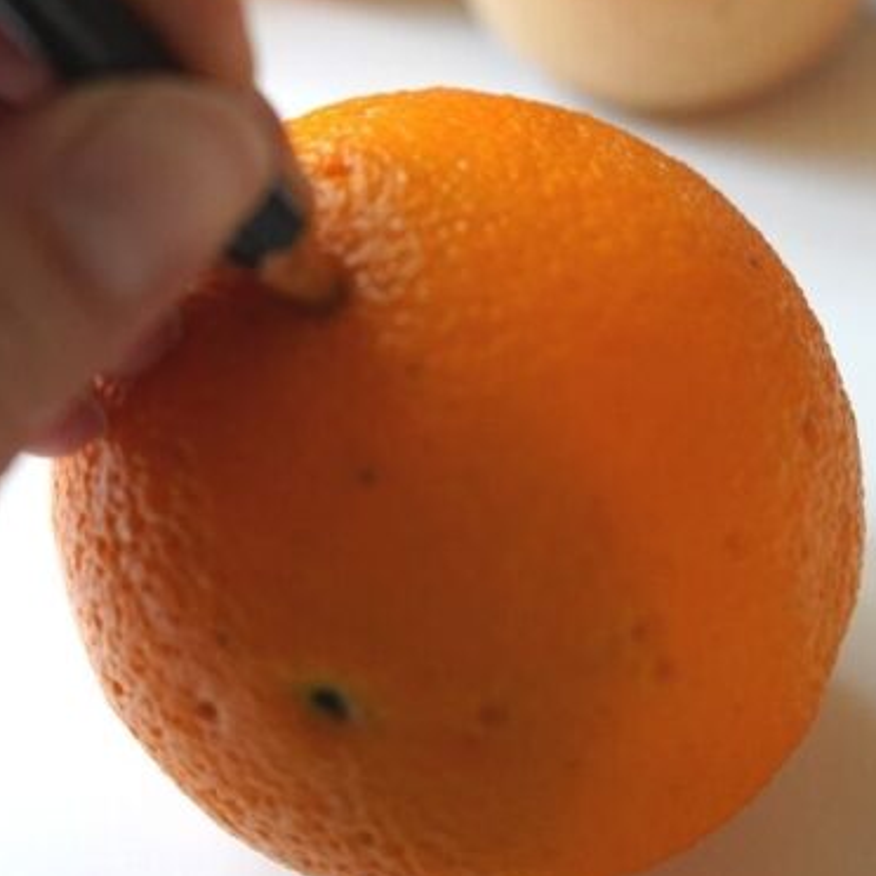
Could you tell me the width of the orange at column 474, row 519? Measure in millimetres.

Close to 77 millimetres.

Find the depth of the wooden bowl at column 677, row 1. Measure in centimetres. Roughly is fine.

42 centimetres or so.

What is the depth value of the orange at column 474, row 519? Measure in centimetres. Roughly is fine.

Somewhere near 27 centimetres.

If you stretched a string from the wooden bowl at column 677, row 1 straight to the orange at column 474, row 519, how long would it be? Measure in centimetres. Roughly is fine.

approx 17 centimetres

